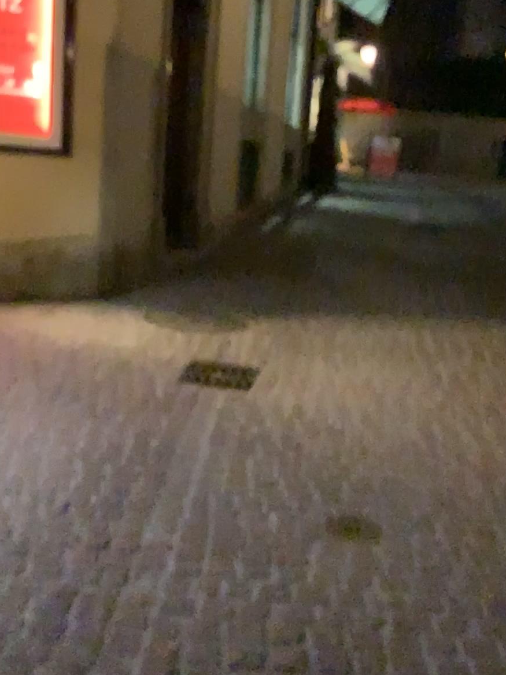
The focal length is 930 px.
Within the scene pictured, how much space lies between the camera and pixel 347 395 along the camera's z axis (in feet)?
15.3

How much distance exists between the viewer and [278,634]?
2.44 metres

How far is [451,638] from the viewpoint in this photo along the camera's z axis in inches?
96.7

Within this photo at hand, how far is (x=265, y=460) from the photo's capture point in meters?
3.73

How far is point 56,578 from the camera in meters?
2.64

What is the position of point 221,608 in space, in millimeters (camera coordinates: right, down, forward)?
(-85, 740, 2557)

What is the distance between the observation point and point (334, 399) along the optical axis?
4591 millimetres

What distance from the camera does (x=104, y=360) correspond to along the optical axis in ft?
16.2

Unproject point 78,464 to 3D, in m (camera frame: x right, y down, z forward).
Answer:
(-0.65, 0.48, 3.50)

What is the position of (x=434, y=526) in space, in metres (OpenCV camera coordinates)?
(0.62, 0.64, 3.18)

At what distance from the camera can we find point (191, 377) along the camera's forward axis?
4.79 meters

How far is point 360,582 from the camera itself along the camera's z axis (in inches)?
108
